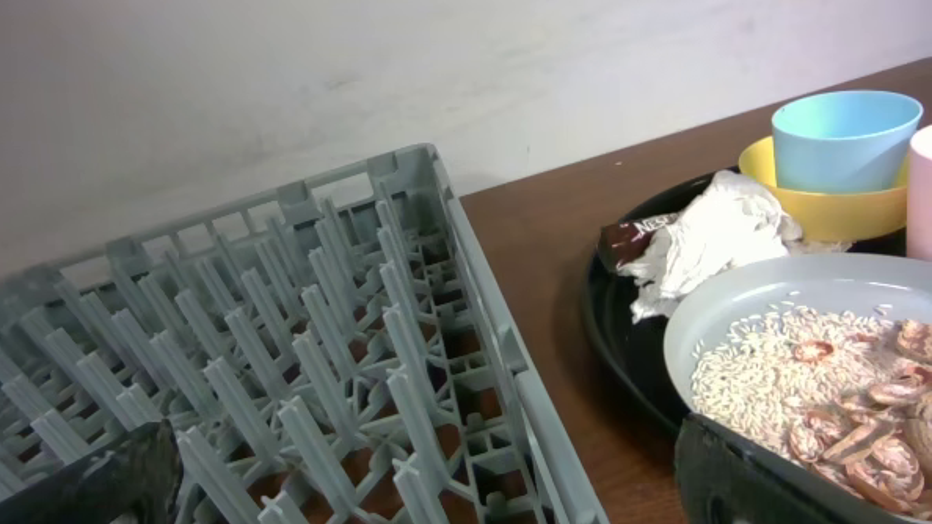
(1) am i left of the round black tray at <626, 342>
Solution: yes
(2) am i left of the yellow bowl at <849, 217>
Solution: yes
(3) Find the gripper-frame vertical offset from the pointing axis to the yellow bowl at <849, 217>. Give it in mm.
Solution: down 48
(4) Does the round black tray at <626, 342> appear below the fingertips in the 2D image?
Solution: no
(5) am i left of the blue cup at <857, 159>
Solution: yes
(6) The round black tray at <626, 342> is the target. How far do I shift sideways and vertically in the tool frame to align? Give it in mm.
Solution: right 129 and down 120
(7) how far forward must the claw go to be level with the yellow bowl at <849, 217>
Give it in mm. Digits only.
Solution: 246
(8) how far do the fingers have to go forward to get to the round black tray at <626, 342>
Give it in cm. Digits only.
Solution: 20.5
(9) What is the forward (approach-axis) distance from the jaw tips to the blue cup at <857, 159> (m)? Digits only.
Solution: 0.241
